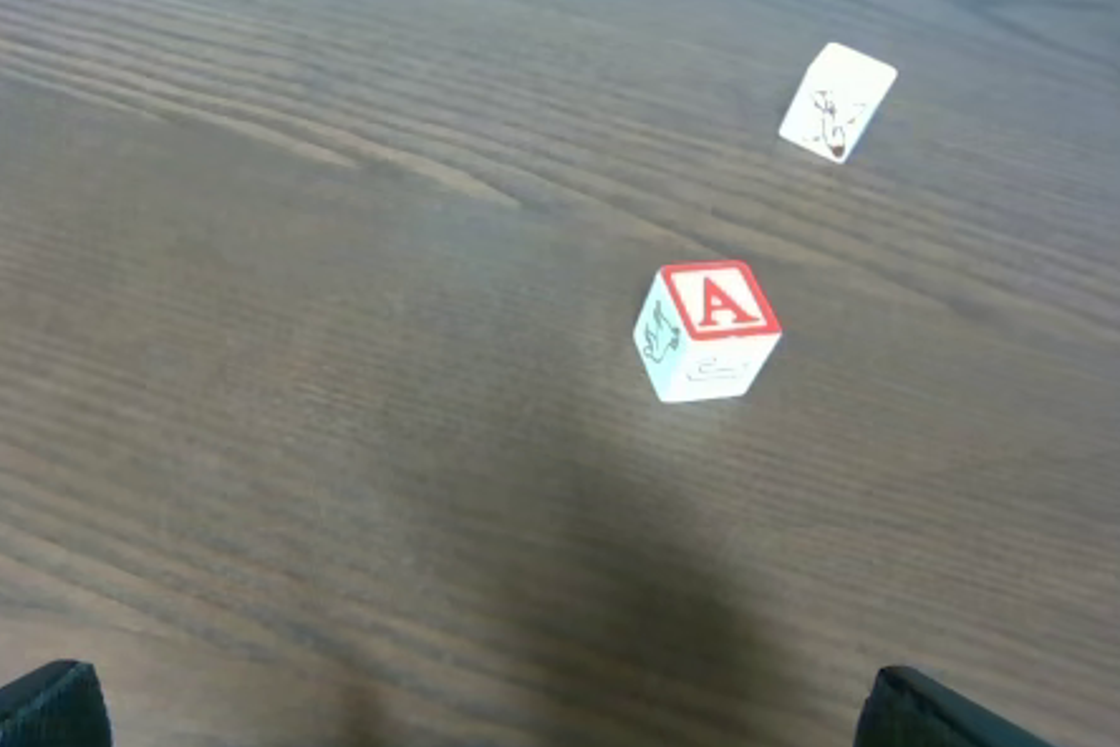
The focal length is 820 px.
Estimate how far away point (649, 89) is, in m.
0.348
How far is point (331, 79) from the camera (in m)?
0.326
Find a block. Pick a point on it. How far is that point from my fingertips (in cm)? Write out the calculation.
Where the fingertips would meet: pixel (466, 708), depth ≈ 9.5 cm
Block: pixel (707, 331), depth ≈ 23.1 cm
Forward = object depth − fingertip depth = 23.1 − 9.5 = 13.6 cm
Right of the fingertips ≈ 6.7 cm
Down from the fingertips ≈ -5.8 cm
Straight-line distance = √(forward² + right² + down²) = √(13.6² + 6.7² + (-5.8)²) = 16.2 cm
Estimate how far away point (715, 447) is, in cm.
24.6
